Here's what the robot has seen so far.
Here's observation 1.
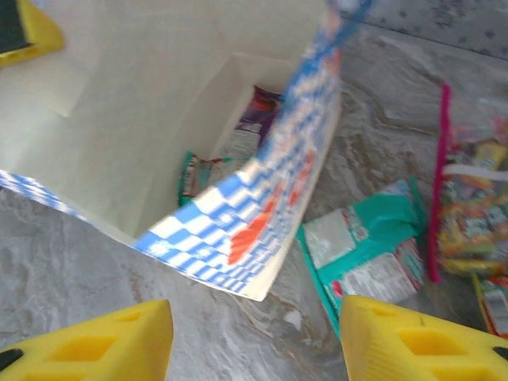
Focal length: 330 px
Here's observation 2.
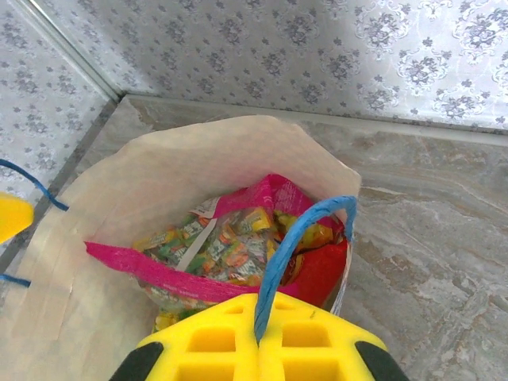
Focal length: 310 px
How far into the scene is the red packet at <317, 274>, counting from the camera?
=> The depth of the red packet at <317, 274> is 29.9 cm.
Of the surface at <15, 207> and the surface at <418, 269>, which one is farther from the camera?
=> Of the surface at <418, 269> and the surface at <15, 207>, the more distant from the viewpoint is the surface at <418, 269>.
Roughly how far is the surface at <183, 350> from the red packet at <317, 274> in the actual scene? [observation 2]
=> The red packet at <317, 274> lies at a distance from the surface at <183, 350> of about 25.4 cm.
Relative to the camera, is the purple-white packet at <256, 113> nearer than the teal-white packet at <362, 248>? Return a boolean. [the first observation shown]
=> false
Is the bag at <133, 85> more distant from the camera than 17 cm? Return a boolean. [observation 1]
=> true
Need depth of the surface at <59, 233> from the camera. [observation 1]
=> The picture puts the surface at <59, 233> at a depth of 50.1 cm.
